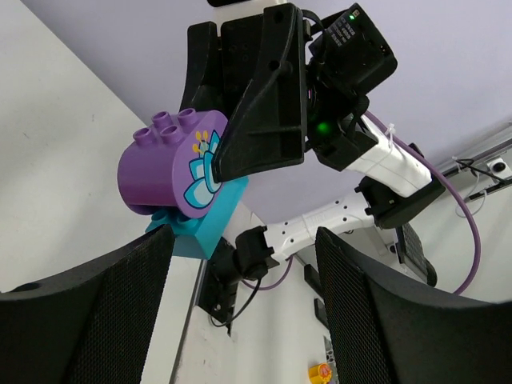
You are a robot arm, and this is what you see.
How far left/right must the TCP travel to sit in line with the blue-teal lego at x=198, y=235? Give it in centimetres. 2.0 to the left
